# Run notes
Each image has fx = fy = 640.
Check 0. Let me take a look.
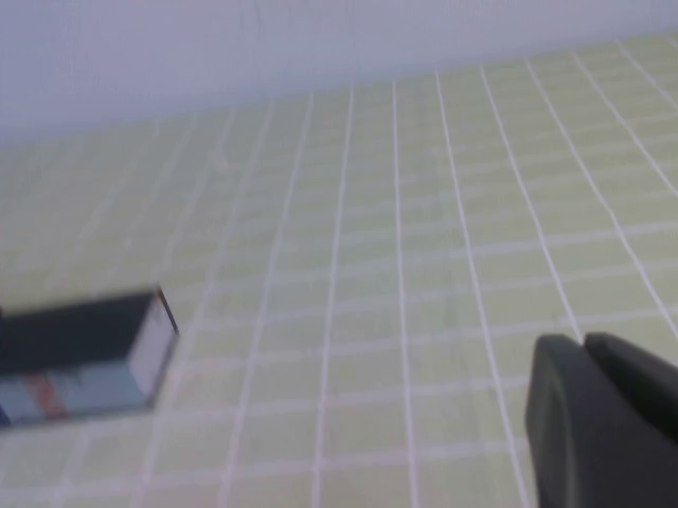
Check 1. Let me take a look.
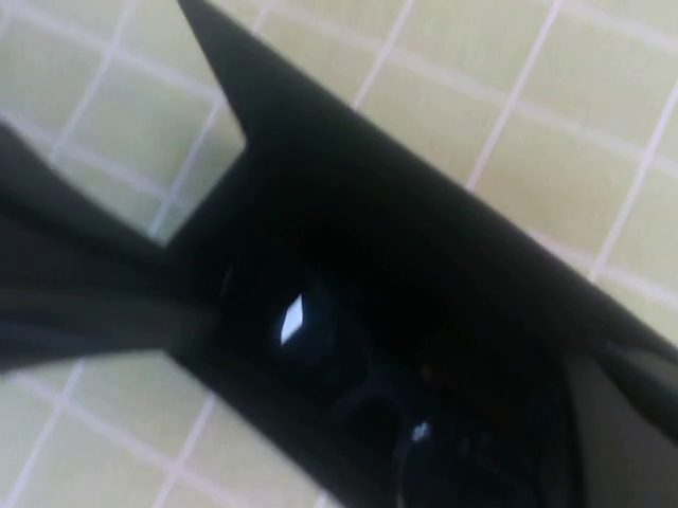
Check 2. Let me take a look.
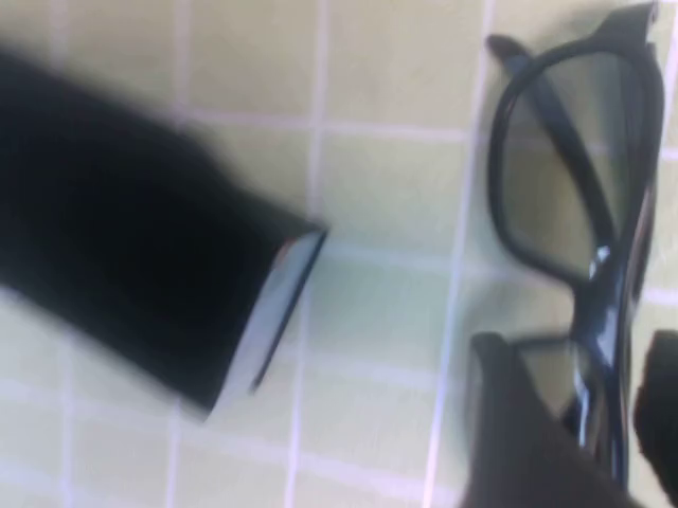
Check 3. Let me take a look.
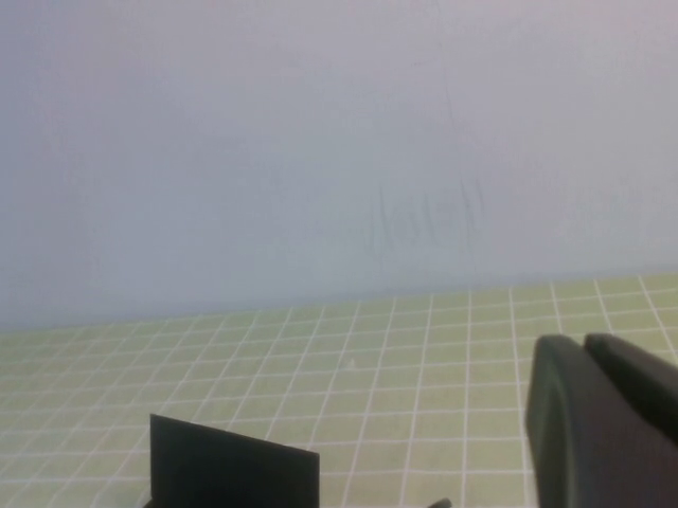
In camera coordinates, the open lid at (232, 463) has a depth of 473 mm.
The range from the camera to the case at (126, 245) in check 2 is 198 mm.
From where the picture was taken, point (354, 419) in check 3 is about 644 mm away.
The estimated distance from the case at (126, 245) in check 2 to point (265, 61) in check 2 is 75 mm.
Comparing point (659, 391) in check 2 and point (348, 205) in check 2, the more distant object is point (348, 205) in check 2.
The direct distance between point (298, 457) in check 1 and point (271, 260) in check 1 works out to 65 mm.
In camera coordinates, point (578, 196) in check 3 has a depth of 734 mm.
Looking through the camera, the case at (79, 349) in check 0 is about 391 mm away.
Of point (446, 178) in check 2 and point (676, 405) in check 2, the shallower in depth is point (676, 405) in check 2.
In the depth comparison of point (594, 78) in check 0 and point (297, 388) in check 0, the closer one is point (297, 388) in check 0.
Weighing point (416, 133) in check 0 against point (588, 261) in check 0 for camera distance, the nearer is point (588, 261) in check 0.
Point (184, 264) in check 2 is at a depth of 193 mm.
